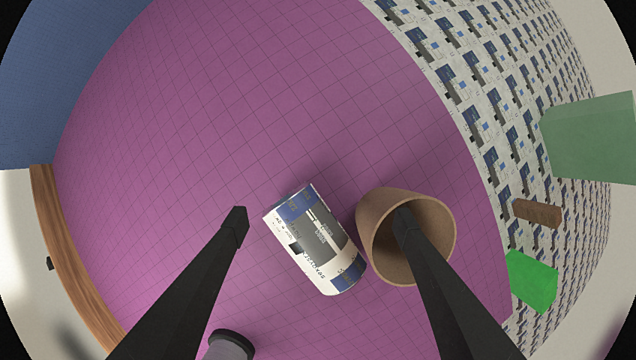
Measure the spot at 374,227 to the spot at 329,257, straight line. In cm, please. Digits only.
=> 7
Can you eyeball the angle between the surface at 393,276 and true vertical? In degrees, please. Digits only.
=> 0
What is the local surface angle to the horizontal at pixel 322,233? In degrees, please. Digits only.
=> 30
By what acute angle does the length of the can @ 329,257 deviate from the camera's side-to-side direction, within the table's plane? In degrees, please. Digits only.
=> 55
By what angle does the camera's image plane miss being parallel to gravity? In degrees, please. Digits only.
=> 85
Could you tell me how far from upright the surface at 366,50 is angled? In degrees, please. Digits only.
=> 90
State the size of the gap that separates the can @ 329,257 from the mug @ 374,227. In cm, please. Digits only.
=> 1
